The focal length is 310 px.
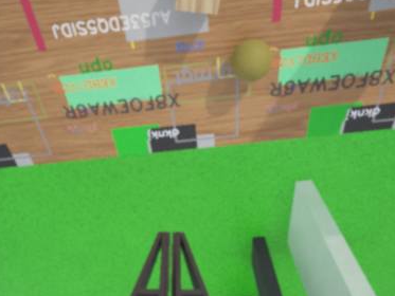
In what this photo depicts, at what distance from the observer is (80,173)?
5.227 feet

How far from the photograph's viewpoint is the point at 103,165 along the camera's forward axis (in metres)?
1.572

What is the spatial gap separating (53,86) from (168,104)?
0.444ft

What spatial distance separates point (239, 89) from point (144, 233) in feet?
5.441

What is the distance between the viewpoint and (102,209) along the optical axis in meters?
1.742

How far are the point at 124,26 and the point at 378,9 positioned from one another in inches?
10.26

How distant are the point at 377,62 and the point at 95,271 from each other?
2144 mm

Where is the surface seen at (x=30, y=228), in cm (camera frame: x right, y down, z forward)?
(-101.3, 48.4, 179.5)

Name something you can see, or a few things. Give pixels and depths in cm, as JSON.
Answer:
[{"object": "ball", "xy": [251, 61], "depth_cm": 31.6}]

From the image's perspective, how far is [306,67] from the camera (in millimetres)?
368

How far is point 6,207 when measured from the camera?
1694 millimetres

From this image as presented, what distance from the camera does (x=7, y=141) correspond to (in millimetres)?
394

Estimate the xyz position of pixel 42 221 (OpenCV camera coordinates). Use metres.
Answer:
(-0.920, 0.438, 1.771)

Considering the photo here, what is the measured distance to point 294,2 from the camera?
0.328m

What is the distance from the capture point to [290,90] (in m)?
0.382
